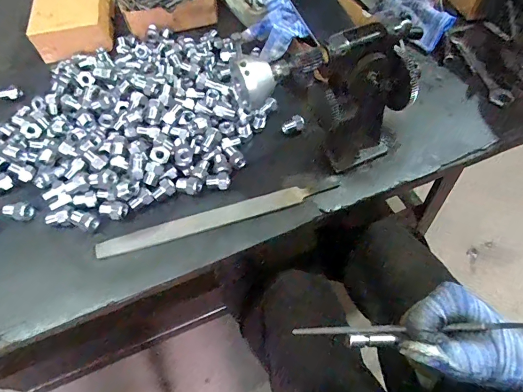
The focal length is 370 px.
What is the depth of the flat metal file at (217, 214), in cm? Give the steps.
Edges: (94, 253), (339, 184)
Real size ≈ 30.9 cm
Size in pixels = √((339 - 94)² + (253 - 184)²) = 255 px
Distance from the camera = focal length × real size / size in pixels = 370 × 30.9 / 255 = 44.8 cm
